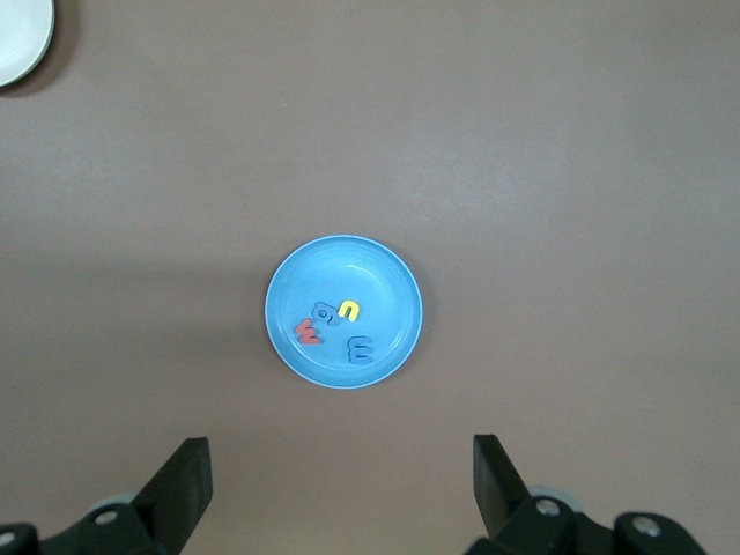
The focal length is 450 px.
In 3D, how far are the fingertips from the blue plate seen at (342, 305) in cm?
41.8 centimeters
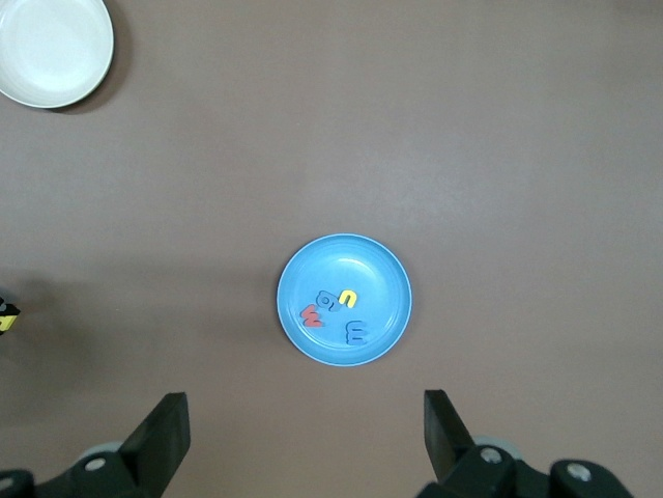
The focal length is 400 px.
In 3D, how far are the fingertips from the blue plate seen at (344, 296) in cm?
44.4 centimeters
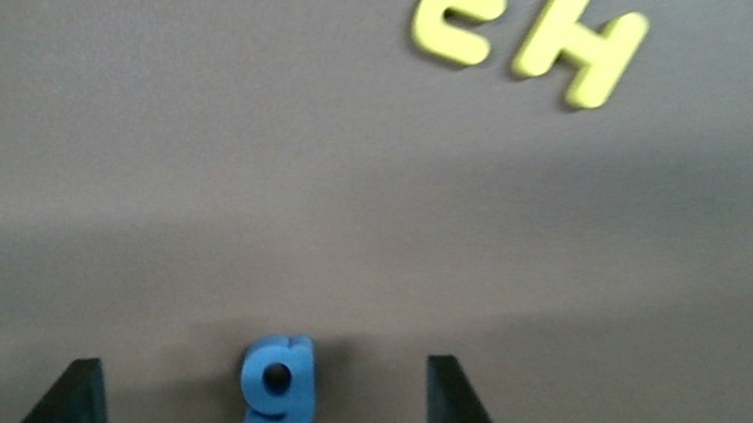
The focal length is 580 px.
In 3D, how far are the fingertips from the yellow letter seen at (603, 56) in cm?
13.8 centimeters
